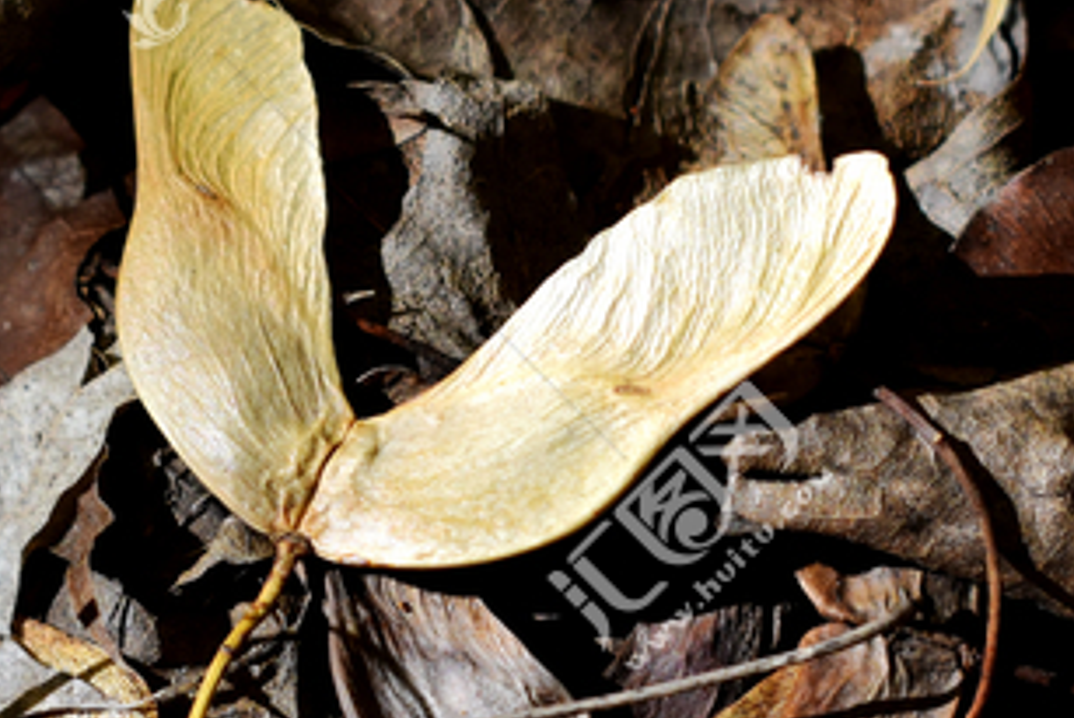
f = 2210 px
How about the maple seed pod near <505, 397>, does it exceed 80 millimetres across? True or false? false
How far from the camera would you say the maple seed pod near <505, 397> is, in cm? 13.1 centimetres from the camera.
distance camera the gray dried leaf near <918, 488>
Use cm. Its depth is about 13.1 centimetres.
